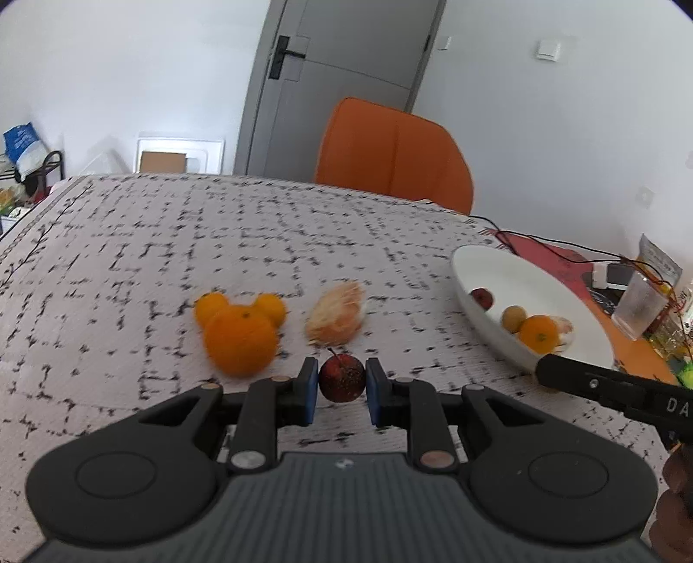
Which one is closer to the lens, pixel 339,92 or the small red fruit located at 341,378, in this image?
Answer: the small red fruit located at 341,378
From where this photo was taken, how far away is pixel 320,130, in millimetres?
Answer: 1521 mm
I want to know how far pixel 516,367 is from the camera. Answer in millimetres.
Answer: 243 mm
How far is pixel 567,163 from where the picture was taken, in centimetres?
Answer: 77.9 cm
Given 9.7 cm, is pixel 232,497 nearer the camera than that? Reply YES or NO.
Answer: YES
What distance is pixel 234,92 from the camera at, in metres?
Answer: 1.279 m
